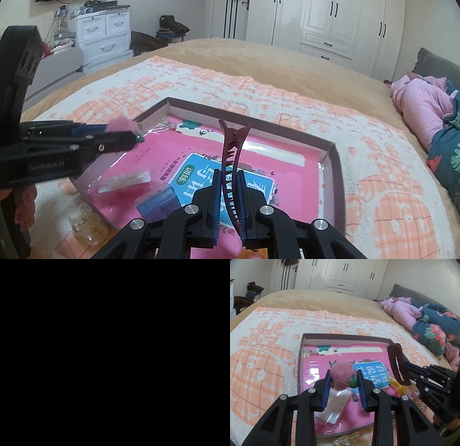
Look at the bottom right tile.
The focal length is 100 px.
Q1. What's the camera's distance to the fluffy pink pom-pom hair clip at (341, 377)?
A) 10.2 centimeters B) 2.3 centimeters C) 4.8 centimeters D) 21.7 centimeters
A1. A

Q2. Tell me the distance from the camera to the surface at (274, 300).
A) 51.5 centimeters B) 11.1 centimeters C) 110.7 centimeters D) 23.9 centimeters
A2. A

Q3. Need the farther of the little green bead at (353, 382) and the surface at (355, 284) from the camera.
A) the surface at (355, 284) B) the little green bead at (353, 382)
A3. A

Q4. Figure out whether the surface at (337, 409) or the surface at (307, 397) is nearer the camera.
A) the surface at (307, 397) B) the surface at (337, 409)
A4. A

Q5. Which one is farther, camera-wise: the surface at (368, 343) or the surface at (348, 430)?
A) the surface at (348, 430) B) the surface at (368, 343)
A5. B

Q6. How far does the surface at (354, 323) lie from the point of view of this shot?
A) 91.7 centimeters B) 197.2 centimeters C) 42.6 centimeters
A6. C

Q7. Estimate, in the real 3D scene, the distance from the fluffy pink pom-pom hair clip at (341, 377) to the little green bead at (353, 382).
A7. 1.5 centimeters

